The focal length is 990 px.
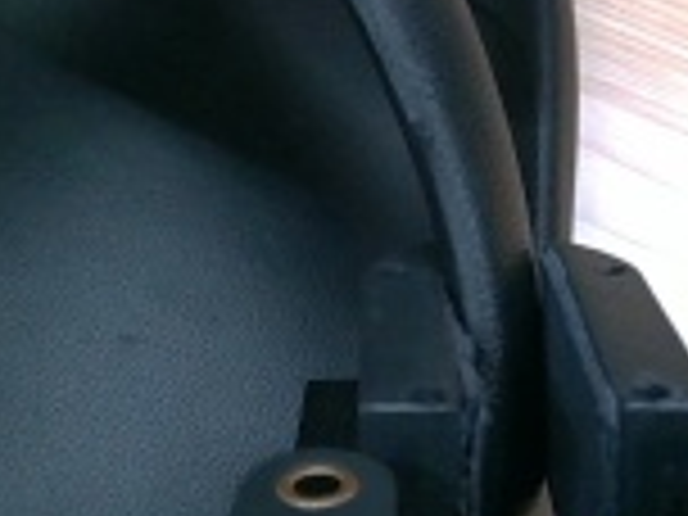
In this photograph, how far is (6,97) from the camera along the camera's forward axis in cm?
15.9

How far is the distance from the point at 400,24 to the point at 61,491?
0.253 ft

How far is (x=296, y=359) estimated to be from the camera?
136mm

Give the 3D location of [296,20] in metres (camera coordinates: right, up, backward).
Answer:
(-0.007, 0.038, -0.159)

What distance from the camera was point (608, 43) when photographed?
7.23 inches

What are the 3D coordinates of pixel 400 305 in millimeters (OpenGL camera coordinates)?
(5, -4, -89)

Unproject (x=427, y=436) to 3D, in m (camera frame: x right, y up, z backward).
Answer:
(0.006, -0.013, -0.073)

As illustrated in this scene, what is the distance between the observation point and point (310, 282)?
140mm

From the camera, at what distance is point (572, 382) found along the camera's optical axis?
81 mm

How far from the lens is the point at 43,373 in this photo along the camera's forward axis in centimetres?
13.8

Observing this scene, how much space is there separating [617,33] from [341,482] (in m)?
0.14

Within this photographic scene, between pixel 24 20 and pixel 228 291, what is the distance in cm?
6.1

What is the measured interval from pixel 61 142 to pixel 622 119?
0.10 m

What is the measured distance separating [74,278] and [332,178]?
0.04 meters

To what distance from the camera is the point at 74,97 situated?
157mm

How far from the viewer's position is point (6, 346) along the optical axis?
14.0cm

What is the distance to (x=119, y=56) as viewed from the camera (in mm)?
159
